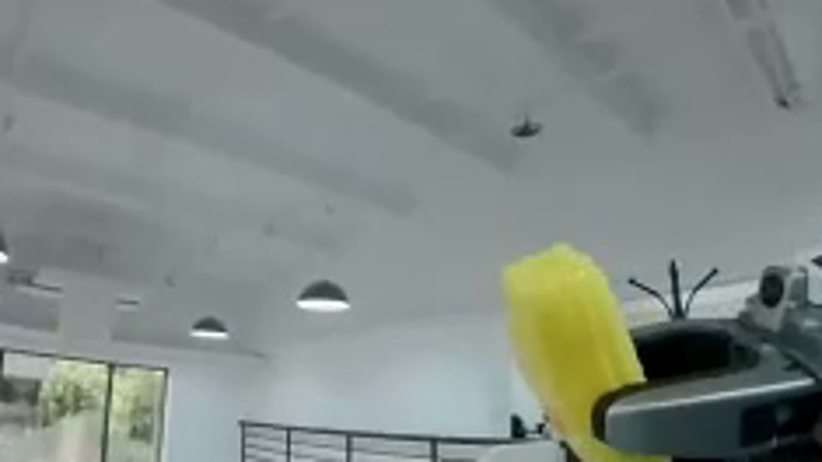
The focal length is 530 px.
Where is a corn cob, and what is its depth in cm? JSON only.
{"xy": [564, 358], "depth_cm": 21.2}
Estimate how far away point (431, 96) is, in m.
4.254
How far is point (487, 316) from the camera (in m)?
5.336
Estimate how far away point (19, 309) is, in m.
5.472
